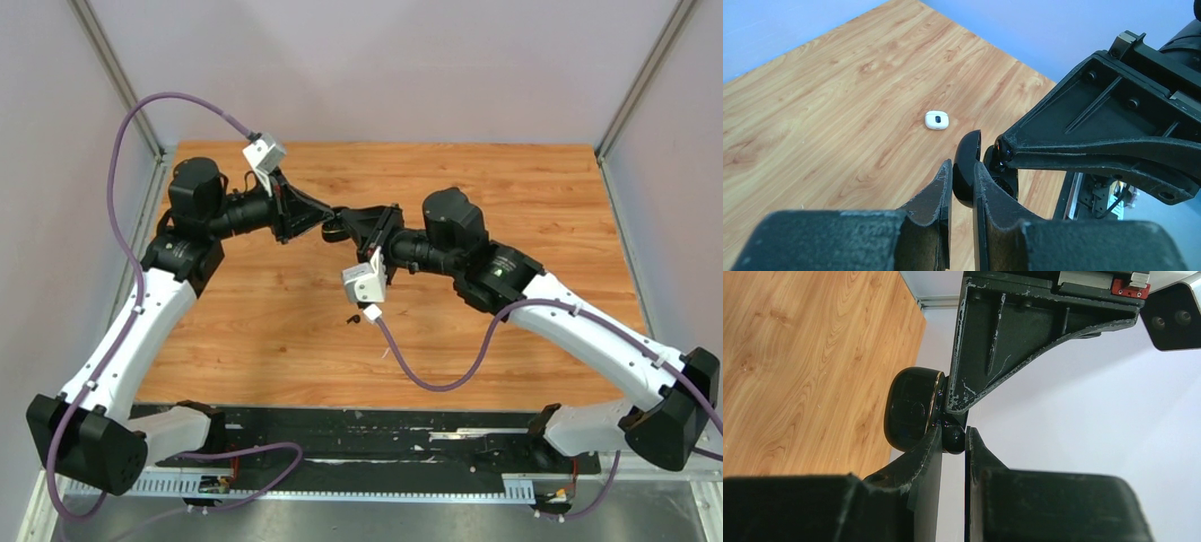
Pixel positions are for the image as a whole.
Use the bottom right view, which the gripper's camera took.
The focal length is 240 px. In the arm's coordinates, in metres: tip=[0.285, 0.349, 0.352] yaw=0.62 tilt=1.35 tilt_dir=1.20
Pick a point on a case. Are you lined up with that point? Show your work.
Case: at (912, 409)
Going straight down, the gripper lands at: (949, 434)
Offset right in the picture ≈ -0.008 m
Offset up in the picture ≈ 0.018 m
Picture right, in the arm's axes = (cos(yaw), sin(yaw)) = (cos(0.62), sin(0.62)) = (0.814, 0.581)
Picture up, in the arm's axes = (-sin(yaw), cos(yaw)) = (-0.581, 0.814)
Move = offset right × picture right + offset up × picture up = -0.008 × (0.814, 0.581) + 0.018 × (-0.581, 0.814) = (-0.017, 0.010) m
New position = tip + move = (0.285, 0.349) + (-0.017, 0.010) = (0.268, 0.359) m
Distance to move = √((-0.017)² + 0.010²) = 0.01972 m
Lined up (within 0.02 m)? 0.01972 < 0.02, so yes
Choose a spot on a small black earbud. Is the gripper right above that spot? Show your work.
Small black earbud: at (952, 438)
Going straight down, the gripper lands at: (949, 434)
Offset right in the picture ≈ 0.003 m
Offset up in the picture ≈ -0.003 m
Picture right, in the arm's axes = (cos(yaw), sin(yaw)) = (cos(0.62), sin(0.62)) = (0.814, 0.581)
Picture up, in the arm's axes = (-sin(yaw), cos(yaw)) = (-0.581, 0.814)
Move = offset right × picture right + offset up × picture up = 0.003 × (0.814, 0.581) + (-0.003) × (-0.581, 0.814) = (0.004, -0.001) m
New position = tip + move = (0.285, 0.349) + (0.004, -0.001) = (0.289, 0.348) m
Distance to move = √(0.004² + (-0.001)²) = 0.004 m
Lined up (within 0.02 m)? 0.004 < 0.02, so yes
